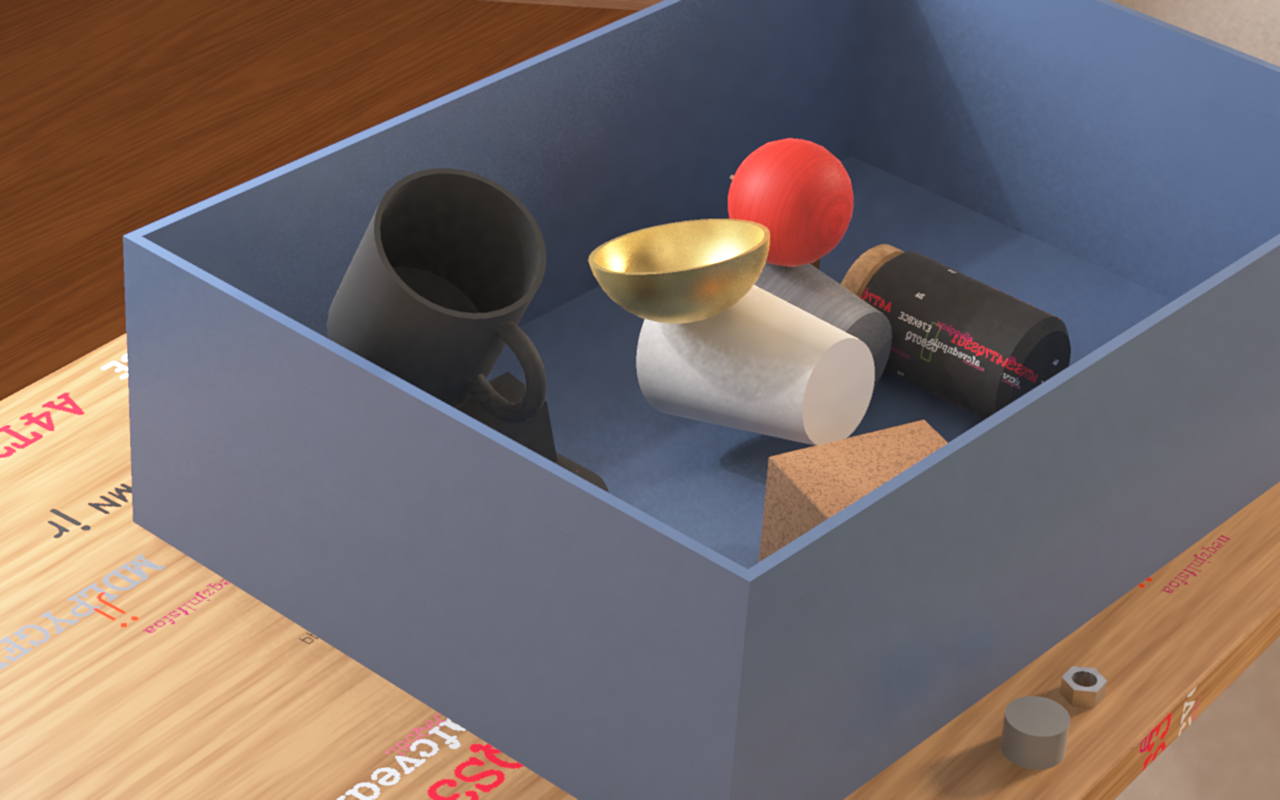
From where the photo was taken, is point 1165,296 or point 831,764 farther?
point 1165,296

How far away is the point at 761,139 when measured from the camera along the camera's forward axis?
1.926 metres

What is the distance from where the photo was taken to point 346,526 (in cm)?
150.5

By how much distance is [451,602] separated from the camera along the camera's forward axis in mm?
1471

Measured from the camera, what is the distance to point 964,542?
1.463m

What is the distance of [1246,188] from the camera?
1.815 meters

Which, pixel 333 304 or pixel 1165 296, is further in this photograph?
pixel 1165 296

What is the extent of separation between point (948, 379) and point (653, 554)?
16.33 inches

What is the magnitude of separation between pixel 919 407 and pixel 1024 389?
68 millimetres

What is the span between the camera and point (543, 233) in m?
1.793

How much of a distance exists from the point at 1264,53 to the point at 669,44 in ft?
1.746

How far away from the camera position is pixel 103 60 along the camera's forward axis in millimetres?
4145

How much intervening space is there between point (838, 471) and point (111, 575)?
1.214 ft

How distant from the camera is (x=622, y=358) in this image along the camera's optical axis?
5.869 feet

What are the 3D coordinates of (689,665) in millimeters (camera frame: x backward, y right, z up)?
(-1372, 22, -116)

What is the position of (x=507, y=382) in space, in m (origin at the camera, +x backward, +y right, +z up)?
(-1.540, -0.065, 0.009)

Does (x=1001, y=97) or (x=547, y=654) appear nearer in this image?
(x=547, y=654)
